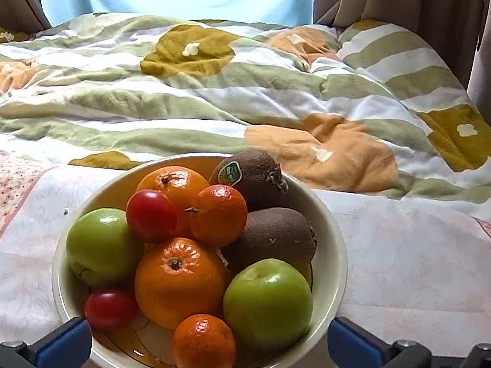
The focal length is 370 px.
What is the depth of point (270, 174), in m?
0.258
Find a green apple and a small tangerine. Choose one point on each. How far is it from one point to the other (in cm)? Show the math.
Green apple: at (269, 303), depth ≈ 19.5 cm
Small tangerine: at (204, 346), depth ≈ 18.9 cm
Offset across the image ≈ 4.1 cm
Depth offset = 19.5 − 18.9 = 0.6 cm
Distance = √(offset across the image² + depth offset²) = √(4.1² + 0.6²) = 4.1 cm
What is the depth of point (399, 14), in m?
0.880
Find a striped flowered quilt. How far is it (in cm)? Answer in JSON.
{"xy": [182, 77], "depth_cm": 80.3}
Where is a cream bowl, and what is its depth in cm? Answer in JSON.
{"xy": [336, 246], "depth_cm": 23.8}
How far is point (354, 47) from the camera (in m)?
0.916
